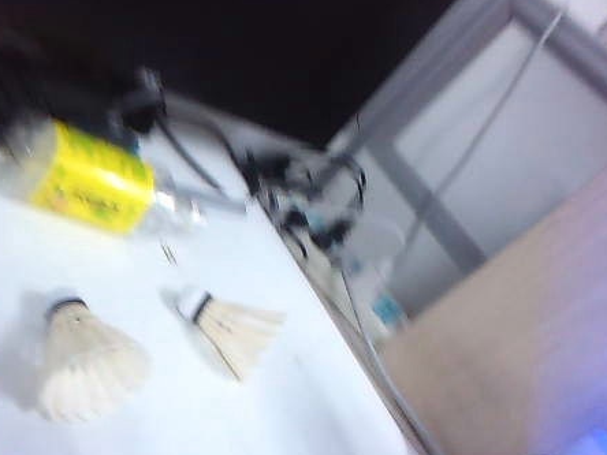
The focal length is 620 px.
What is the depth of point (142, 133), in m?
0.663
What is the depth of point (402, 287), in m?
0.896
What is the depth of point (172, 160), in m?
0.672
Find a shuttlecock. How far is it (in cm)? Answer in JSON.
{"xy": [238, 332], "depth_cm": 48.8}
